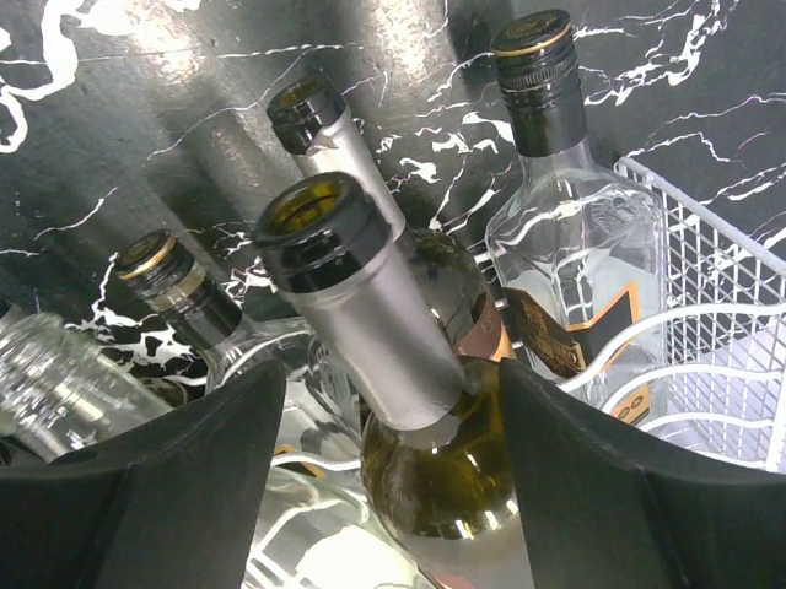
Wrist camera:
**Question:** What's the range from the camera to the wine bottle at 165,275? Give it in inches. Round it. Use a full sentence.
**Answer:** The z-distance from the camera to the wine bottle at 165,275 is 8 inches.

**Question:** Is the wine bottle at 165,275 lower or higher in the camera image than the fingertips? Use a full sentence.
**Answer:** The wine bottle at 165,275 is higher in the camera image.

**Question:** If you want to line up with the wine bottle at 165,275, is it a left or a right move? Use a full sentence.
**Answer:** To bring the tool in line with the wine bottle at 165,275, nudge it left.

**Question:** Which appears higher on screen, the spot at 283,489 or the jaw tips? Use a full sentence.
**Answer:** In the shot, the jaw tips appear higher than the spot at 283,489.

